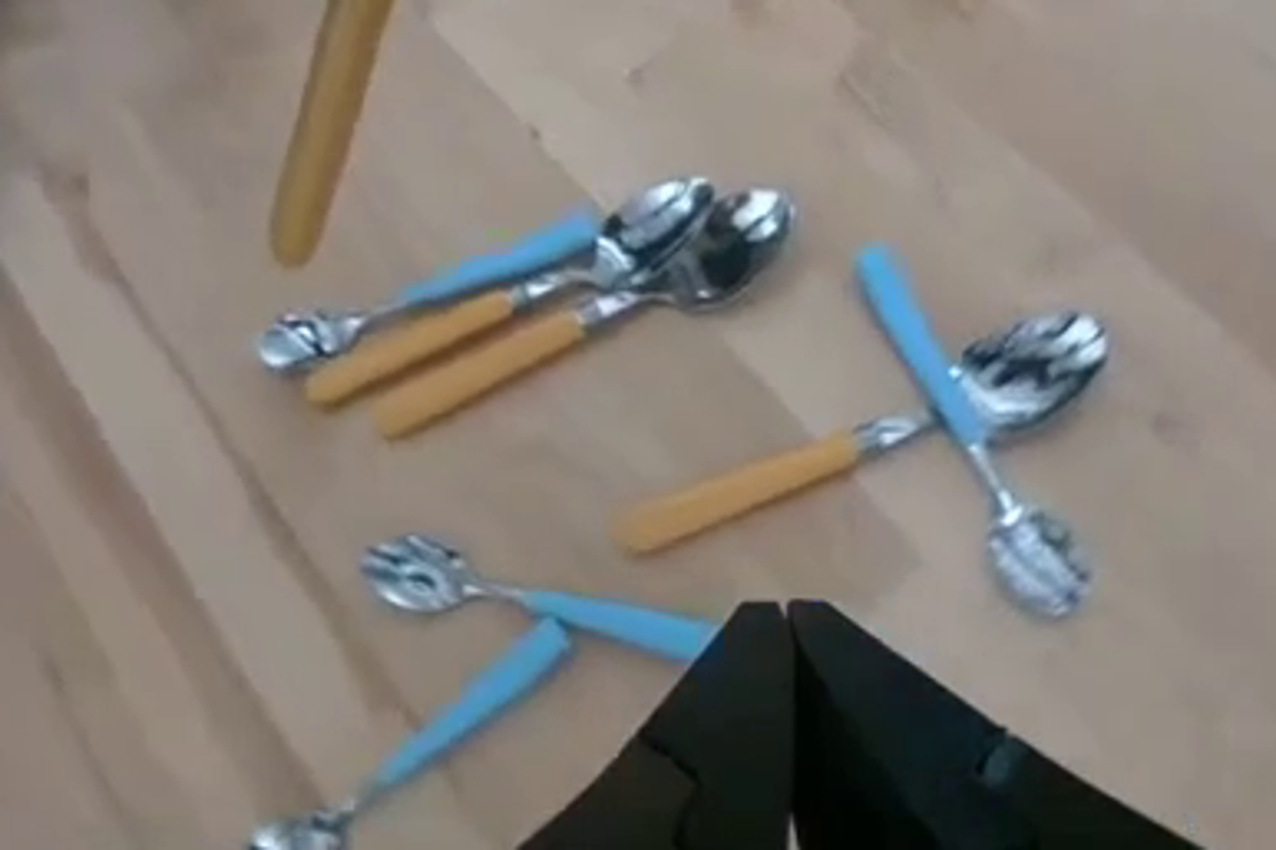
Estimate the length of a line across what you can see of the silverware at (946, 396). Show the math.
Physical size ~ 15.4 cm
Edge pixels: (867, 253), (1066, 612)
Apparent size = sqrt((1066 - 867)**2 + (612 - 253)**2) = 410 px
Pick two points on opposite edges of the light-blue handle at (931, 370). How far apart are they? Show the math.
Physical size ~ 8.7 cm
Edge pixels: (865, 249), (971, 443)
Apparent size = sqrt((971 - 865)**2 + (443 - 249)**2) = 221 px
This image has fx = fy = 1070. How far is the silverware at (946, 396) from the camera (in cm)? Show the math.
Depth = focal length * physical size / apparent size = 1070 * 15.4 / 410 = 40.2 cm
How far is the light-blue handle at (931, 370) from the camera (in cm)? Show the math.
Depth = focal length * physical size / apparent size = 1070 * 8.7 / 221 = 42.1 cm
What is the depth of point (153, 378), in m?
0.48
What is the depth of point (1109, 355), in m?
0.40
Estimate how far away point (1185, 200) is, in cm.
41.1
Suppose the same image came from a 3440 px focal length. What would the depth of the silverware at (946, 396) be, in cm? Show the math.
Depth = focal length * physical size / apparent size = 3440 * 15.4 / 410 = 129.2 cm
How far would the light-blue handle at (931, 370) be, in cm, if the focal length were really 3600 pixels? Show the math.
Depth = focal length * physical size / apparent size = 3600 * 8.7 / 221 = 141.7 cm
